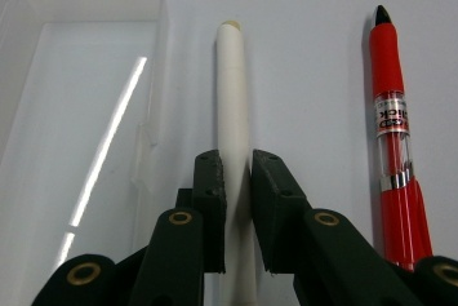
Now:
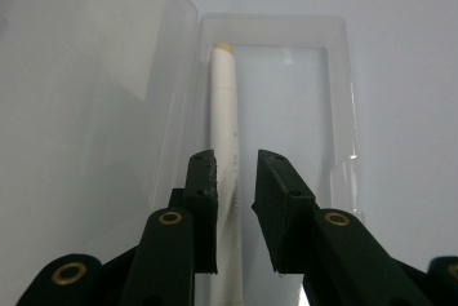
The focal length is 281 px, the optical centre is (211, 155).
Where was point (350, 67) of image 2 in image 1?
[188, 40]
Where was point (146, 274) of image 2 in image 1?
on the gripper
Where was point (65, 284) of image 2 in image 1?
on the gripper
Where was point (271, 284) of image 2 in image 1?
hidden
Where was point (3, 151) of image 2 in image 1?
out of view
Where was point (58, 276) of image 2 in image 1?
on the gripper
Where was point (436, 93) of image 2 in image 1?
[271, 61]
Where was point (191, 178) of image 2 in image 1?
on the gripper
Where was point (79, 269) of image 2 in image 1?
on the gripper
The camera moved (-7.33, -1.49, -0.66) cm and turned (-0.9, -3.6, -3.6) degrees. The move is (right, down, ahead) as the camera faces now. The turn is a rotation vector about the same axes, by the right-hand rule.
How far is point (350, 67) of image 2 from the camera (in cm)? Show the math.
Match in image 1: (188, 40)
Lens distortion: small
With the camera's turn undone = (188, 40) rotated by (0.9, 3.6, 3.6) degrees = (213, 34)
Disparity in x = 213 - 350 = -137 px
Pixels from centre = 213 - 211 = 2 px
Depth = (focal length * move right - pixels from centre * move ahead) / disparity = (281 * (-7.33) - 2 * (-0.66)) / (-137) = (-2059.73 - (-1.32)) / (-137) = -2058.41 / (-137) = 15.0 cm
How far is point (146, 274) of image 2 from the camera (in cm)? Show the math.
Match in image 1: it moves with the camera, so can't triangulate
Depth ~ 5.3 cm
